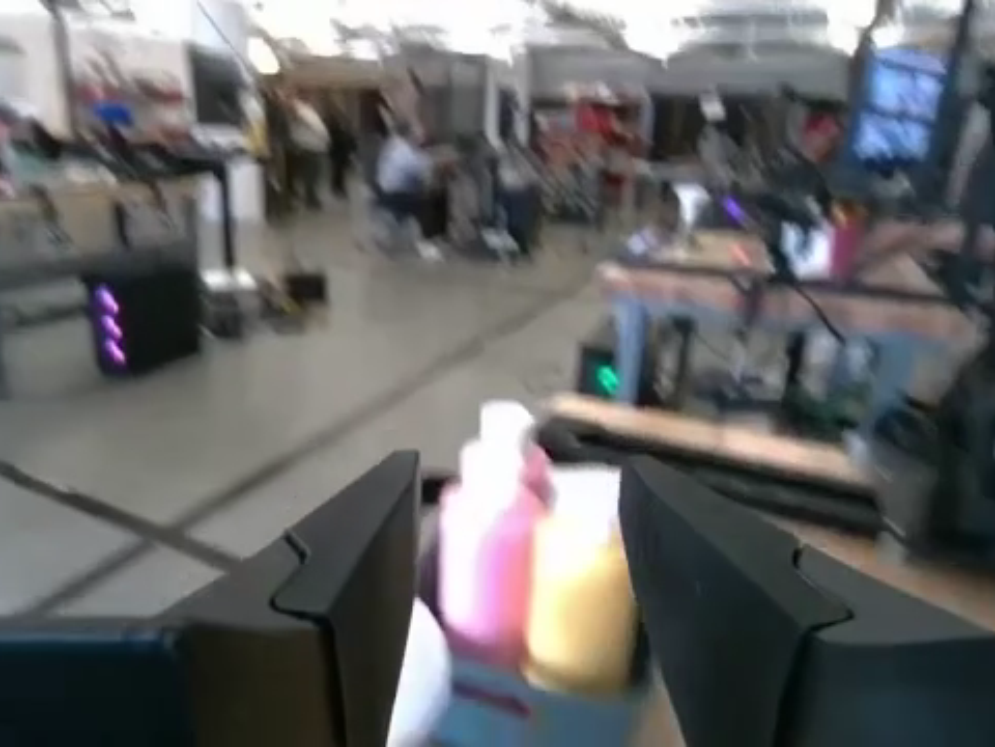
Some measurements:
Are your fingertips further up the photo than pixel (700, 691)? yes
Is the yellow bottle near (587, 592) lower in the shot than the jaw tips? yes
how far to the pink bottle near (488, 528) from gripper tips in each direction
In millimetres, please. 0 millimeters to the left, then 122 millimeters down, then 182 millimeters forward
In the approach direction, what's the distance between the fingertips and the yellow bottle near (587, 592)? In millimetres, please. 157 millimeters
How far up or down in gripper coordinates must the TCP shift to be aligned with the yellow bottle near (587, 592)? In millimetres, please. 139 millimeters down
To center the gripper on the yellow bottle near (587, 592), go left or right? right
